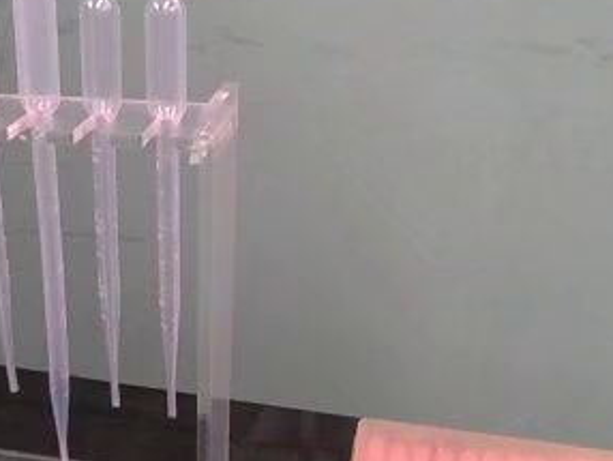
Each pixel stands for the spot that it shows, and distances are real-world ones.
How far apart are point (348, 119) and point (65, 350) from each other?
397mm

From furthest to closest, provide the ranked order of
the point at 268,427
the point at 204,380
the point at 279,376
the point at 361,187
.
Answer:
the point at 279,376
the point at 361,187
the point at 268,427
the point at 204,380

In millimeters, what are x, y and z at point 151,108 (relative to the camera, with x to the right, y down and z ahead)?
(-53, -42, 288)

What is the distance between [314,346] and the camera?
2.496 ft

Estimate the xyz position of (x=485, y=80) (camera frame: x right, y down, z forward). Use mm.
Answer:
(128, -109, 658)

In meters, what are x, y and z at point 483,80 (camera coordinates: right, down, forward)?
(0.126, -0.109, 0.657)

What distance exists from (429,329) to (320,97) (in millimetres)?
221

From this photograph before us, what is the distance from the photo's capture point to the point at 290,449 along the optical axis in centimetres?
40.9

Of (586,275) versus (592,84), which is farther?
(586,275)

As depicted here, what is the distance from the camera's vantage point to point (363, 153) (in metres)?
0.688

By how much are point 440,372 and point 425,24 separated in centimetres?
29.7

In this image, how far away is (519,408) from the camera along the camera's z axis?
76.5 centimetres

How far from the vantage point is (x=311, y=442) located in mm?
414

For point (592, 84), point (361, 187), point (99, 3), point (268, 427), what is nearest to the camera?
point (99, 3)

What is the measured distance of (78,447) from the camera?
1.308 feet

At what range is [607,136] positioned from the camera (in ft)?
2.183

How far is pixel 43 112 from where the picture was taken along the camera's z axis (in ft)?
0.933

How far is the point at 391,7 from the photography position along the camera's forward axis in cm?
64.4

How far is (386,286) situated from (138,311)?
0.754ft

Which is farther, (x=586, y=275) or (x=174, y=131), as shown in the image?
(x=586, y=275)

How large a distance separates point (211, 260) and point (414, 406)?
51.7 centimetres
